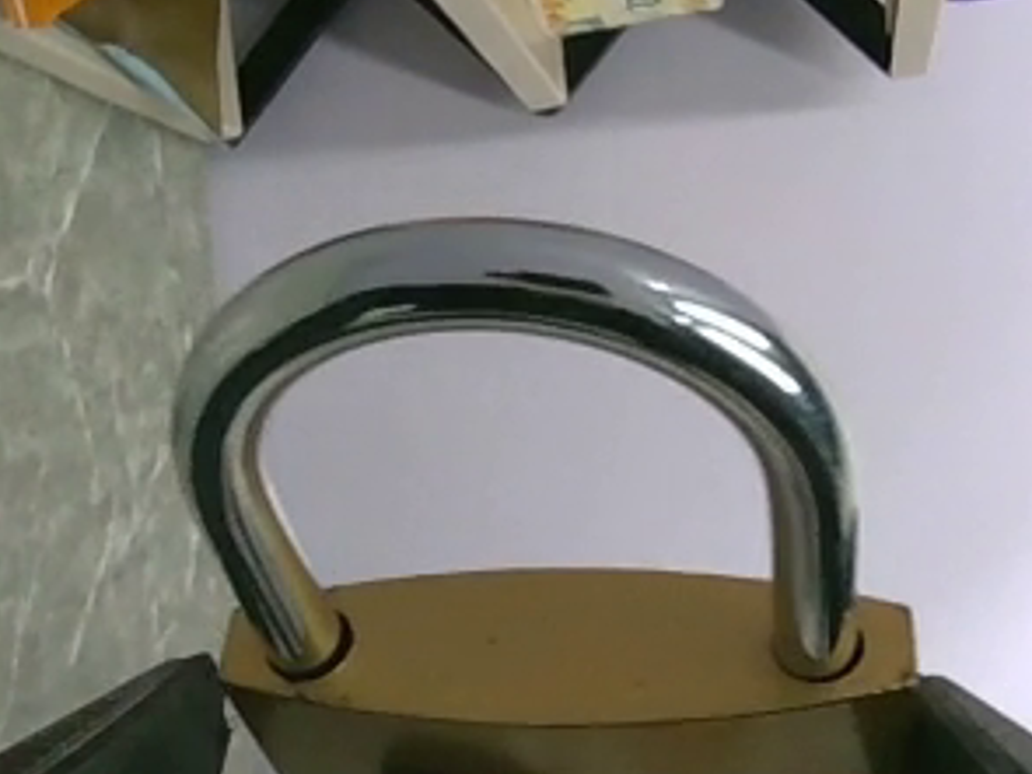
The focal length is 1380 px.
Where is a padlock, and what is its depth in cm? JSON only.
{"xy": [701, 726], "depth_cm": 12.4}
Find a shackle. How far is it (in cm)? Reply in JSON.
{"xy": [421, 274], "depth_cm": 9.4}
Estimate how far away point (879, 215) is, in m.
0.80
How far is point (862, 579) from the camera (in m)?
0.82
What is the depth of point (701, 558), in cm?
83.0
